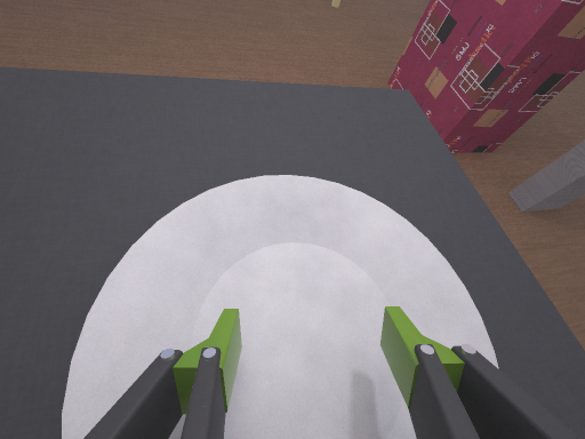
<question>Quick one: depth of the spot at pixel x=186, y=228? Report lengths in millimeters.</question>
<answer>156 mm from the camera.</answer>
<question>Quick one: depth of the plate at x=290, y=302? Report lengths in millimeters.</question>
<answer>158 mm from the camera.</answer>
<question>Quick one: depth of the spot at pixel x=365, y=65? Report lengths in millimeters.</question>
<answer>1572 mm from the camera.</answer>
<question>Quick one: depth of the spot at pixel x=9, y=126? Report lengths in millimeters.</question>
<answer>189 mm from the camera.</answer>
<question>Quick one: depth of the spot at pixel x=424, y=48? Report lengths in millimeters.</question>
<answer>1236 mm from the camera.</answer>
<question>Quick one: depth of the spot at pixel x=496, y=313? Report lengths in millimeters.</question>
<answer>184 mm from the camera.</answer>
